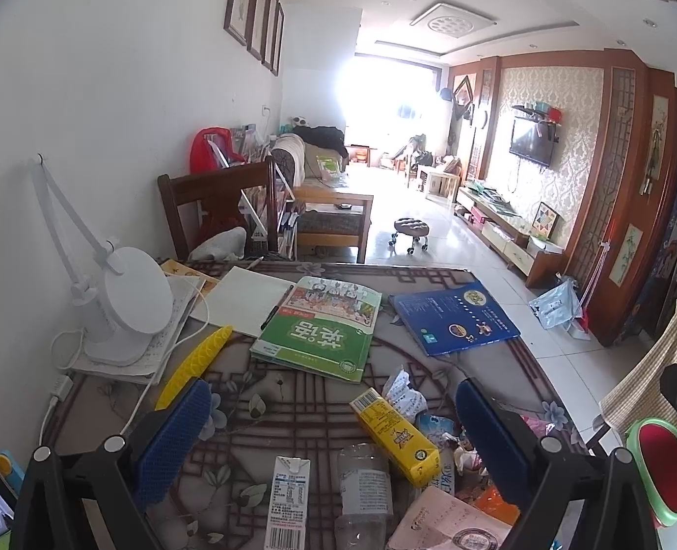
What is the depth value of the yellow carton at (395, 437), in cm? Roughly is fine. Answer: 28 centimeters
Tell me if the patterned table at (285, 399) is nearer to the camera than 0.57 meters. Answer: yes
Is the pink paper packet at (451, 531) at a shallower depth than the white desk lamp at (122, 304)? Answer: yes
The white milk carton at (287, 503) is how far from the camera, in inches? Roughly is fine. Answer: 9 inches
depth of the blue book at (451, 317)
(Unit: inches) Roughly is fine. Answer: 23 inches
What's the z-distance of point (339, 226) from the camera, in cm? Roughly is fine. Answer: 216 centimeters
